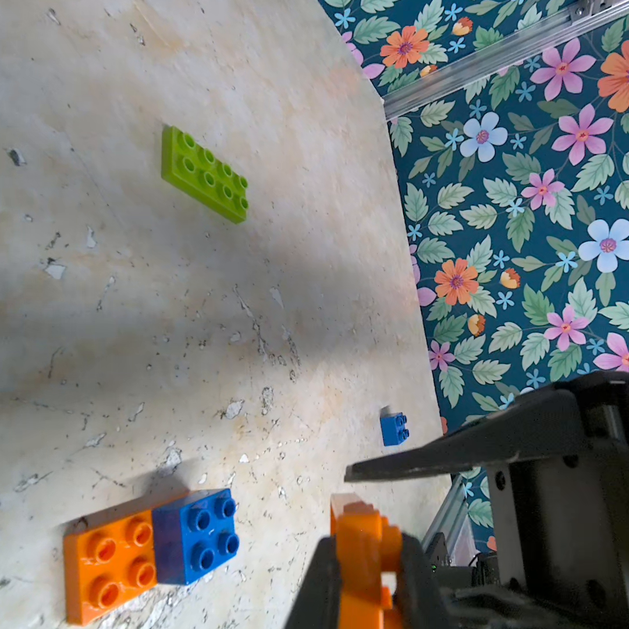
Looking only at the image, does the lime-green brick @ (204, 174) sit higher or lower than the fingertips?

Higher.

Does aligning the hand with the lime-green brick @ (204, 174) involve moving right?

No.

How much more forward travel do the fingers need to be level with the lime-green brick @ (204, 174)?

Approx. 0.204 metres.

